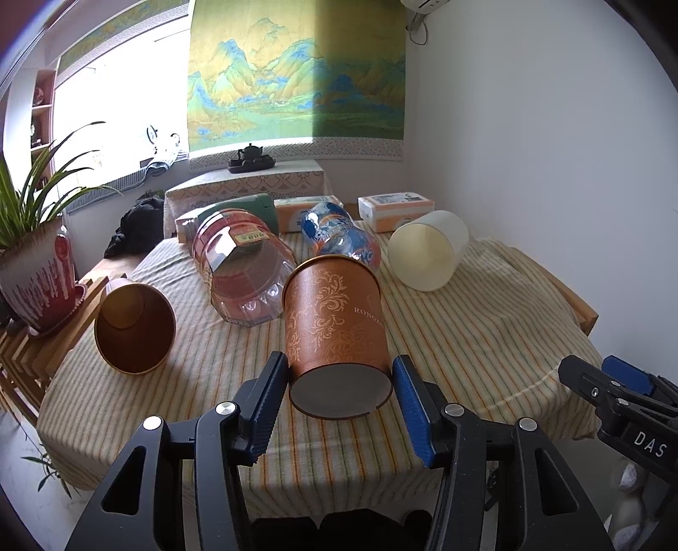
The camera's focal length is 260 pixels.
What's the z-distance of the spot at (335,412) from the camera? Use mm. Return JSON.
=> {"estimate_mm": 117}
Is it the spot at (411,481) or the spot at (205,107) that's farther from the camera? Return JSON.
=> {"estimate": "spot at (205,107)"}
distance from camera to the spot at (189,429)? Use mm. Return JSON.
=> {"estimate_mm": 64}
